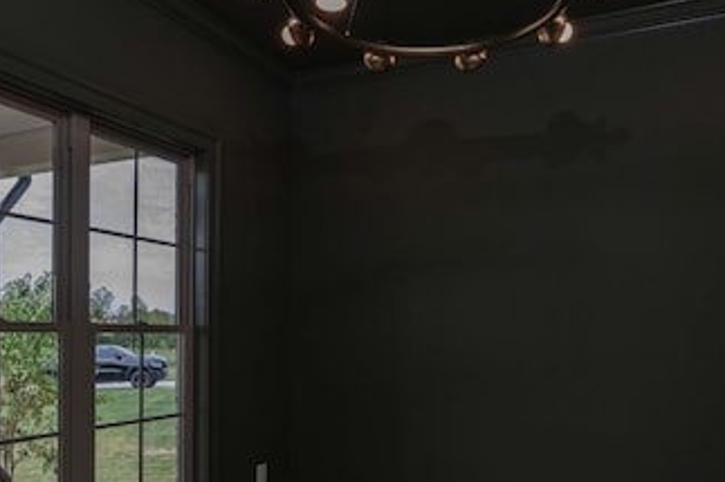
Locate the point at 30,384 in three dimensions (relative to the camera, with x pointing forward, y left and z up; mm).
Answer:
(2673, 1309, -576)

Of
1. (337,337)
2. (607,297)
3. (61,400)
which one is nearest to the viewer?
(61,400)

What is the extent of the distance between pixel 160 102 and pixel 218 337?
1175 millimetres

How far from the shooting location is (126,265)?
3192 mm

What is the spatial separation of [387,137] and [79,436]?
7.47 feet

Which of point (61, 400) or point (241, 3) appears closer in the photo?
point (61, 400)

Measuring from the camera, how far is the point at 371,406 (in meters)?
3.84

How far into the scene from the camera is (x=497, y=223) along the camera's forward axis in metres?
3.65

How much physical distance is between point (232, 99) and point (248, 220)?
0.64 m

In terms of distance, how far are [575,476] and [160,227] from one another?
2.44 m

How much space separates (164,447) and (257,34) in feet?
7.26

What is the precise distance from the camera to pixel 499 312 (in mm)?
3572

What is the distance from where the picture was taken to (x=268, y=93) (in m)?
4.11

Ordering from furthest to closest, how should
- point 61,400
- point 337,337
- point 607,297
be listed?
point 337,337, point 607,297, point 61,400

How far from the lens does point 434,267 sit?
378 centimetres

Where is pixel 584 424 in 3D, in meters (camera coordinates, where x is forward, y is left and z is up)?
(3.30, -1.13, -0.94)

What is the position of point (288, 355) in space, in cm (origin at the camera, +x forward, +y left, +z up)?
(411, 45, -71)

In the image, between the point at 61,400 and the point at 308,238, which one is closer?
the point at 61,400

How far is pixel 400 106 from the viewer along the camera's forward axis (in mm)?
3994

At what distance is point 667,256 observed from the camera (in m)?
3.24

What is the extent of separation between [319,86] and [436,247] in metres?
1.25

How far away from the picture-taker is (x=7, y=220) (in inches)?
105
